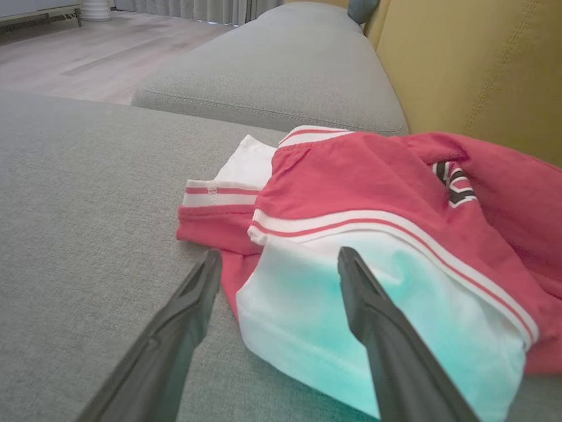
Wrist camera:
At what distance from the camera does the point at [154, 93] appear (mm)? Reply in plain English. Depth: 545 mm.
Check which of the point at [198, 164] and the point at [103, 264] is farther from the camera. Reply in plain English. The point at [198, 164] is the more distant one.
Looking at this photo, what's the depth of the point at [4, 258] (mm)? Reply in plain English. About 164 mm.
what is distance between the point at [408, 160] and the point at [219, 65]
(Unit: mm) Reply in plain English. I'd say 546 mm.
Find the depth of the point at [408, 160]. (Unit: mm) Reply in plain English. The camera is 179 mm from the point at [408, 160].
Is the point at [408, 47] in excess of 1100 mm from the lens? No.
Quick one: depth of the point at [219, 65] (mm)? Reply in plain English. Depth: 610 mm.
